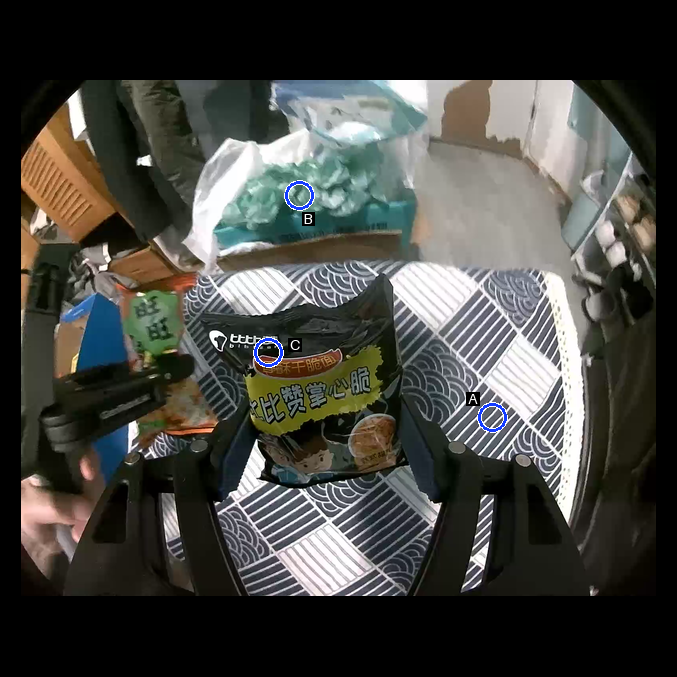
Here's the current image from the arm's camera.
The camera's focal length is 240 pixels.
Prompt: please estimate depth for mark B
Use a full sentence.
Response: In camera coordinates, mark B has a depth of 31.5 cm.

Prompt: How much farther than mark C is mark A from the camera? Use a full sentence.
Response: Mark A sits deeper in the scene than mark C, by 10.6 cm.

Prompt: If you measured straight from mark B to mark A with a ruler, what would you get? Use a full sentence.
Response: The straight-line distance between mark B and mark A is 37.5 cm.

